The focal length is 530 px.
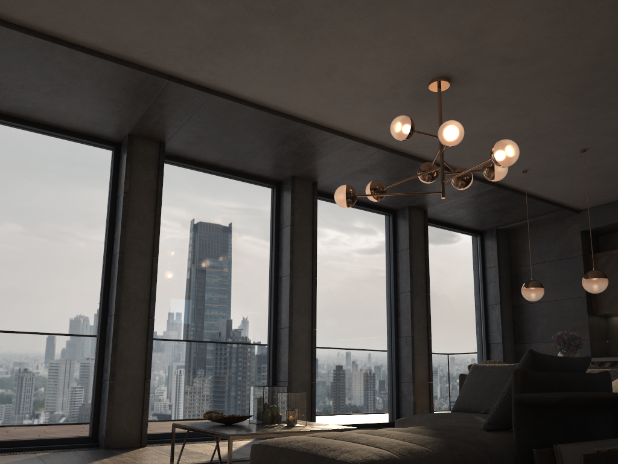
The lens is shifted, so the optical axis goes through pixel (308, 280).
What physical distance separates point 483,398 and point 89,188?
13.6ft

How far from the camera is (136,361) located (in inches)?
198

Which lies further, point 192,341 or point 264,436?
point 192,341

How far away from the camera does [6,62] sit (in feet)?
13.5

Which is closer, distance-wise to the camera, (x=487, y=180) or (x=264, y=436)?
(x=264, y=436)

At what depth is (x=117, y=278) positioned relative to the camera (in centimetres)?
502

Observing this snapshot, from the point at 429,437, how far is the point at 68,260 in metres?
4.00

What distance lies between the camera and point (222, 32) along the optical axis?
3801 millimetres

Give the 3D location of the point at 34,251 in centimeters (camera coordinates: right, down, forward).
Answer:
(-254, -27, 493)

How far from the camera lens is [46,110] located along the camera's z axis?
4.84 metres

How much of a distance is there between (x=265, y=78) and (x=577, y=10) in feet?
7.57

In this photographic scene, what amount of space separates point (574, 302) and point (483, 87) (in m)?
4.31

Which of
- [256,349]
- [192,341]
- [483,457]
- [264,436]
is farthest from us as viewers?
[256,349]

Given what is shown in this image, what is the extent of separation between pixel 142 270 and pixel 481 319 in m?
5.43

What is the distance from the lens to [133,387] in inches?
196

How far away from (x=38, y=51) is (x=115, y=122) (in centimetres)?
114

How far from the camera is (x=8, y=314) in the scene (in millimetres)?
4735

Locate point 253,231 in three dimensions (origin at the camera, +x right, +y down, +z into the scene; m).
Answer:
(-0.66, -0.58, 6.27)

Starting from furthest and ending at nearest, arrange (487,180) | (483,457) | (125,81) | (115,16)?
(487,180) → (125,81) → (115,16) → (483,457)

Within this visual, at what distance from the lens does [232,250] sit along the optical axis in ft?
19.9

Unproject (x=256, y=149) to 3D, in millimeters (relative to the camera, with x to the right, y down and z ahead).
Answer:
(-551, -1384, 5622)

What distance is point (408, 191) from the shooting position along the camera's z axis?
22.4 ft

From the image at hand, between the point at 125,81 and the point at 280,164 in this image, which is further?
the point at 280,164
